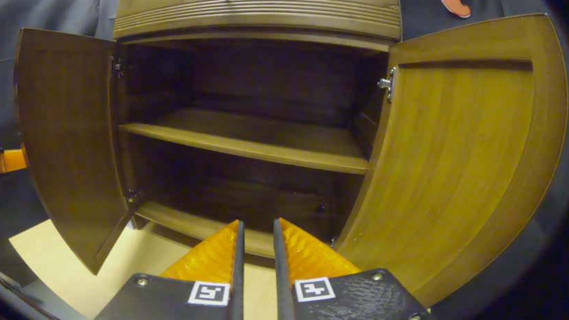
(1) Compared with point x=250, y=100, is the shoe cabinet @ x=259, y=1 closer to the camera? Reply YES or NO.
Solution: YES.
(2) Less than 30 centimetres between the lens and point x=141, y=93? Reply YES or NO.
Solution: NO.
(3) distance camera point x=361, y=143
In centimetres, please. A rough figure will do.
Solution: 44 centimetres.
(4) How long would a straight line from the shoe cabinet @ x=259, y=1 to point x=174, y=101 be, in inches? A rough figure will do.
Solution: 17 inches.
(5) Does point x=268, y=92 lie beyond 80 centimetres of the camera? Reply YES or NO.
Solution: NO.
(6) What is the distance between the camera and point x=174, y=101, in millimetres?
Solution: 557 millimetres.
